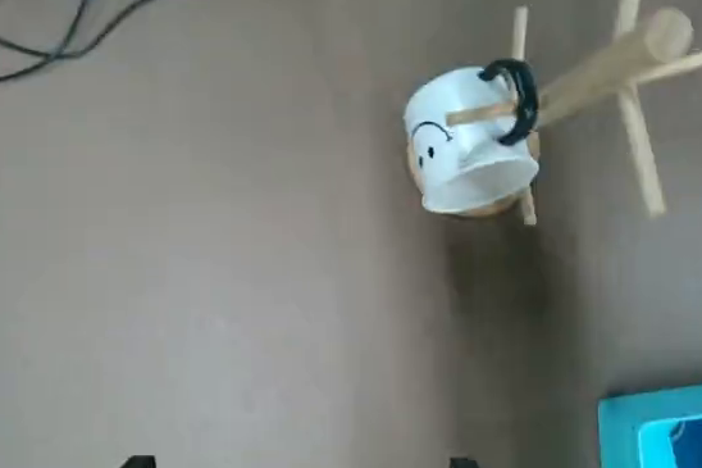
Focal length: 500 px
wrist cam says up or down from the gripper axis for the white mug? Up
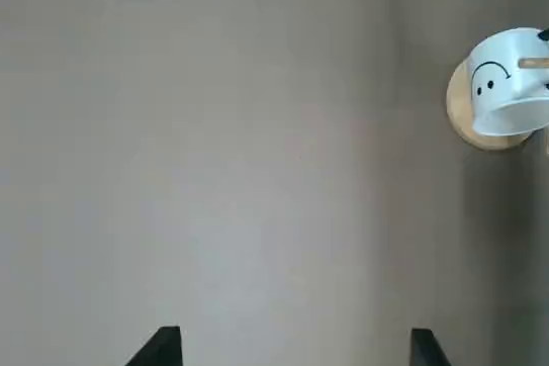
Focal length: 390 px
wrist cam says up or down from the gripper axis for the white mug? Up
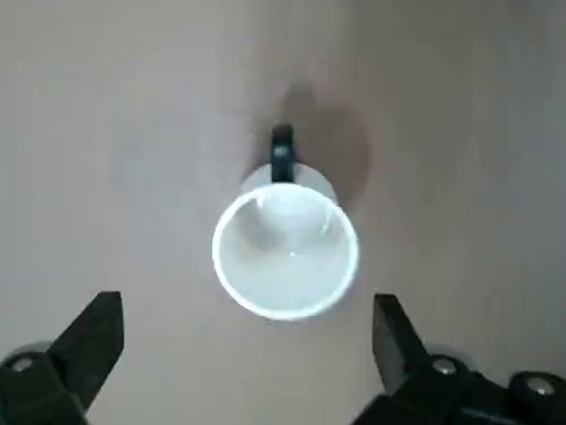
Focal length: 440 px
wrist cam says up or down from the gripper axis for the black handle? Up
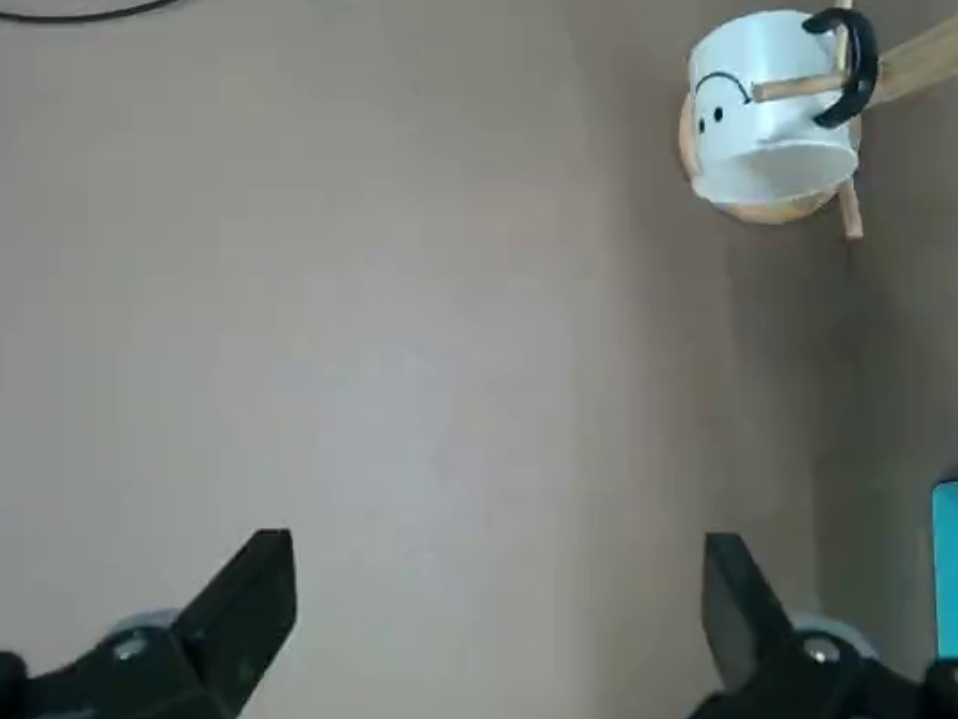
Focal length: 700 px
wrist cam says up or down from the gripper axis for the white mug? Up
